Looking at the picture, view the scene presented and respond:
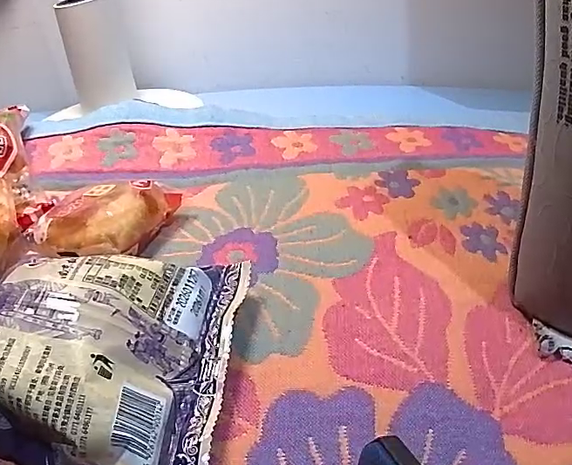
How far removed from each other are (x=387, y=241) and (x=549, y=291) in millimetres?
85

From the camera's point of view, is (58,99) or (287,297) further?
(58,99)

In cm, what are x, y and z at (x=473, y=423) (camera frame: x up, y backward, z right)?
(-6.2, -16.9, 6.8)

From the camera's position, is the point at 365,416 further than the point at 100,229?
No

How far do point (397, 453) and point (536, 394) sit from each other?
0.104 metres

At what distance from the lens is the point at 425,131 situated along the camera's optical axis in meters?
0.346

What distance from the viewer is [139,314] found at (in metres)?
0.177

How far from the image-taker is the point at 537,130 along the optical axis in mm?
188

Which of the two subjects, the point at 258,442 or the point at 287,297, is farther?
the point at 287,297

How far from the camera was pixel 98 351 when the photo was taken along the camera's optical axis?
0.157m

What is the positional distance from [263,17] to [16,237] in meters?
0.305

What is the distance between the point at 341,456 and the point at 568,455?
0.083 m

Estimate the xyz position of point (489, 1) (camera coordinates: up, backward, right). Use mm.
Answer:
(198, -414, 189)

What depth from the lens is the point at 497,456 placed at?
15.8 centimetres

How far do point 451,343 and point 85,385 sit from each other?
136 mm

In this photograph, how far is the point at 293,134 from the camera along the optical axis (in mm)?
343

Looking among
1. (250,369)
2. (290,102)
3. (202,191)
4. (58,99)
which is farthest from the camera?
(58,99)

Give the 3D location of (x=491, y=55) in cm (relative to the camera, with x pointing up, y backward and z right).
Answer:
(15.7, -44.1, 19.3)

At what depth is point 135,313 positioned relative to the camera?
176mm

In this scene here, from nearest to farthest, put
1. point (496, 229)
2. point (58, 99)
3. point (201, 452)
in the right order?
point (201, 452)
point (496, 229)
point (58, 99)

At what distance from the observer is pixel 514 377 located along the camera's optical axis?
186 mm

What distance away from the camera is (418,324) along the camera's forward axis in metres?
0.209

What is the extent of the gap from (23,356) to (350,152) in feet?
0.758
